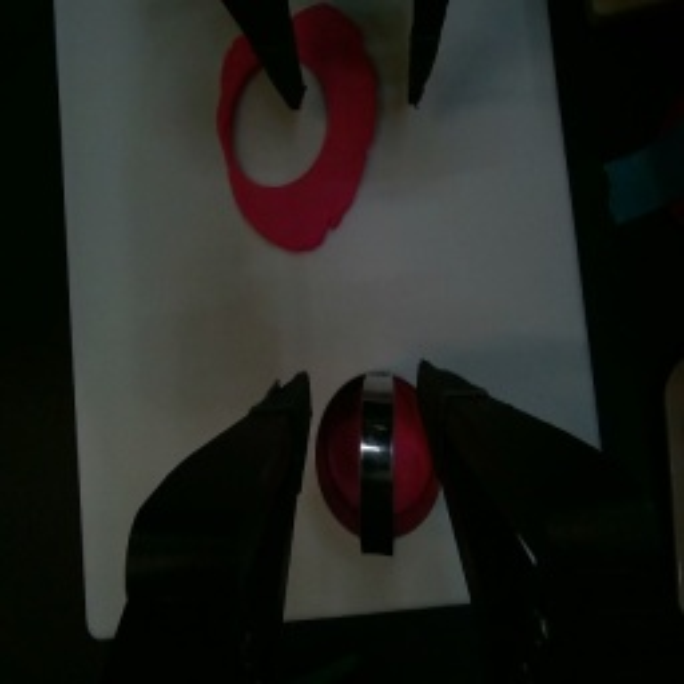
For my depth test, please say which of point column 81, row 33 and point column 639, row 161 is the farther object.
point column 81, row 33
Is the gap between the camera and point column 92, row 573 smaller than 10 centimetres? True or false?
False
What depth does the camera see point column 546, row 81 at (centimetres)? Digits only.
19.8
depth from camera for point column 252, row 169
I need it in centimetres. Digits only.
21.2
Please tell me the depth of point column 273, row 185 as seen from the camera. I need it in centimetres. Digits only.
21.0
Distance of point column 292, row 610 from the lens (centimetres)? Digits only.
20.0
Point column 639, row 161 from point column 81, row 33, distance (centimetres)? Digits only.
28.9
